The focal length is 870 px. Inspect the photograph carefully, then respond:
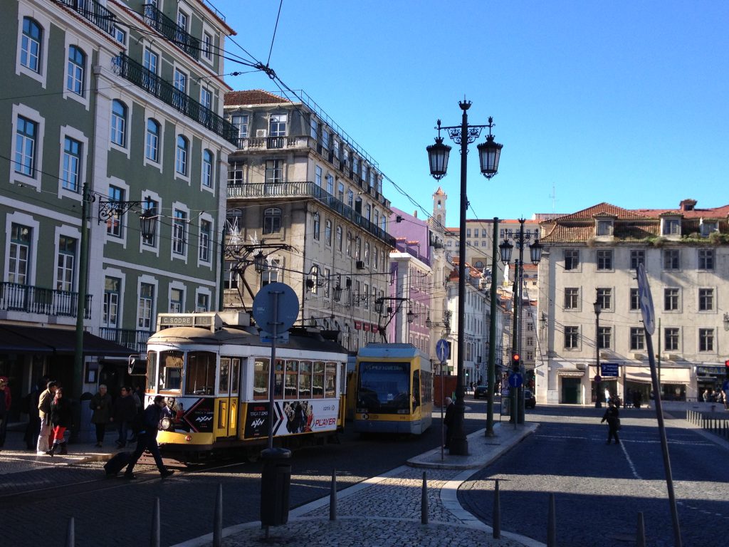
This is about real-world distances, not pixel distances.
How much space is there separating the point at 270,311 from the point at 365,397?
17.6 m

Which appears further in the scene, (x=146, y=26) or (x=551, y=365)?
(x=551, y=365)

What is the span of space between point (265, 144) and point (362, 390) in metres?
28.7

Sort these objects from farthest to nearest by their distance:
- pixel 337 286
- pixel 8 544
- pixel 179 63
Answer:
pixel 337 286 > pixel 179 63 > pixel 8 544

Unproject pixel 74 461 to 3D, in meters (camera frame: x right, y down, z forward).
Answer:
(-6.22, 4.02, 18.70)

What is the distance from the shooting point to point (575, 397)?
68625mm

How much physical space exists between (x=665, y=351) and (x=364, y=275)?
25993 millimetres

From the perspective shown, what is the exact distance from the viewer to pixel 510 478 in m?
18.0

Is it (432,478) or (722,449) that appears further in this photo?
(722,449)

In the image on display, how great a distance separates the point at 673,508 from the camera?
22.0 feet

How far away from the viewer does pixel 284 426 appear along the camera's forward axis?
20.6 metres

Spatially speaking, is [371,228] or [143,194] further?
[371,228]

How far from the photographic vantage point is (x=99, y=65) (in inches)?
1142

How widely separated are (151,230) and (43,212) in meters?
3.64

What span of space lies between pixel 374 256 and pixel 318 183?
42.3ft

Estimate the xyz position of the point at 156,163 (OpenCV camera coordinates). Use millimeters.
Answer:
(-7995, -4223, 33500)

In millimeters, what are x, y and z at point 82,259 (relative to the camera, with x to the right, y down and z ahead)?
(-7275, -359, 22547)

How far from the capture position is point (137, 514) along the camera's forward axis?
12.0 meters

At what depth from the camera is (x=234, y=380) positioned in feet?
61.8

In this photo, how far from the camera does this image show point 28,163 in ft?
85.8

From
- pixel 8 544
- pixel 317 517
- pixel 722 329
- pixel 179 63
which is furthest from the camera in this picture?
pixel 722 329

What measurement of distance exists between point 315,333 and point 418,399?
5.65 metres

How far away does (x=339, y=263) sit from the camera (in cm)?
5716
